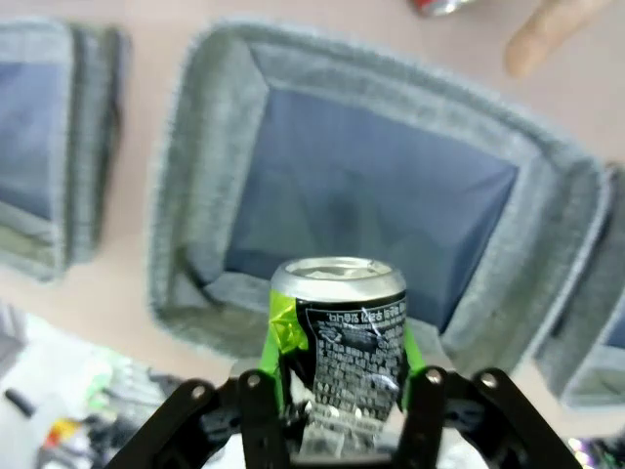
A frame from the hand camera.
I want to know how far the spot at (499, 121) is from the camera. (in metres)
approx. 0.229 metres

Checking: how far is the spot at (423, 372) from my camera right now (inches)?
approx. 4.4 inches

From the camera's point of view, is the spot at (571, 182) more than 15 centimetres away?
yes

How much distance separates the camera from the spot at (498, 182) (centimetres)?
approx. 25.9 centimetres

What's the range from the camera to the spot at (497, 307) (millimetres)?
approx. 281 millimetres

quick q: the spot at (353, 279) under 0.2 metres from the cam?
yes

